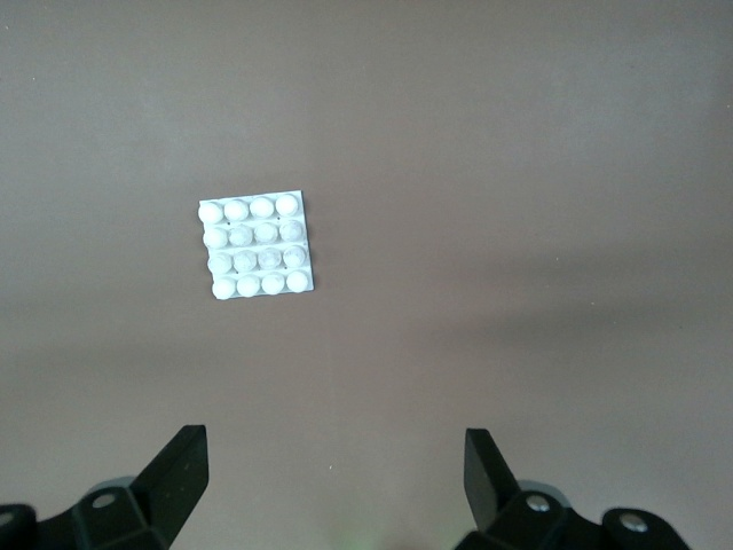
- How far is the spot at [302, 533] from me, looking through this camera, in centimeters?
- Close to 65.7 cm.
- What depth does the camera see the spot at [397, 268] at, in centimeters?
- The spot at [397, 268] sits about 57.2 cm away.
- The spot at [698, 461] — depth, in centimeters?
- Depth: 62.5 cm.
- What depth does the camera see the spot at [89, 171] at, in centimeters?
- About 54.6 cm from the camera.
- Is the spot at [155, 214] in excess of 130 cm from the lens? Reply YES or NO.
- NO
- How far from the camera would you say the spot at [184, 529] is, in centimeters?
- 65.6 cm.
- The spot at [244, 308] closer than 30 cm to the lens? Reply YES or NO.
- NO
